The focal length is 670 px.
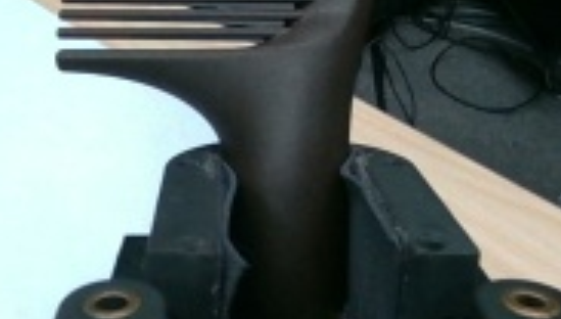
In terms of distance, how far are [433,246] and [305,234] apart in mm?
24

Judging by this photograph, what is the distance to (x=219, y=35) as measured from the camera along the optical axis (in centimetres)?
9.9

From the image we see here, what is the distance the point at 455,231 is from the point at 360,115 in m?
0.30

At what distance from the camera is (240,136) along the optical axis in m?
0.10

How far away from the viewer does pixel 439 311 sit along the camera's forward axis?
77 millimetres

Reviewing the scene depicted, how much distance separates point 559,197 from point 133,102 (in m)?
1.13

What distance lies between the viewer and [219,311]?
0.08 m

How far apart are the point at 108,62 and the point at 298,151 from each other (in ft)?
0.10

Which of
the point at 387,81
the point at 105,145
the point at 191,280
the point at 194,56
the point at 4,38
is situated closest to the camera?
the point at 191,280

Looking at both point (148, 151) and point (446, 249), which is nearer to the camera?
point (446, 249)

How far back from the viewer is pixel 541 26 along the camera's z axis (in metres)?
1.57

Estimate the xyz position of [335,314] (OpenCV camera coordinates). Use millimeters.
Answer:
(8, 23, 100)

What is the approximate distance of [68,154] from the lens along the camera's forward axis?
305 millimetres

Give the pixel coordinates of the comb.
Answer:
(301,26)

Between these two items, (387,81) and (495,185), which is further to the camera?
(387,81)

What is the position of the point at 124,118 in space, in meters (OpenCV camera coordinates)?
(-0.079, -0.021, 0.332)

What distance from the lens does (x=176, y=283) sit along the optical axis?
7.5 cm

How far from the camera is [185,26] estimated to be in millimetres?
102
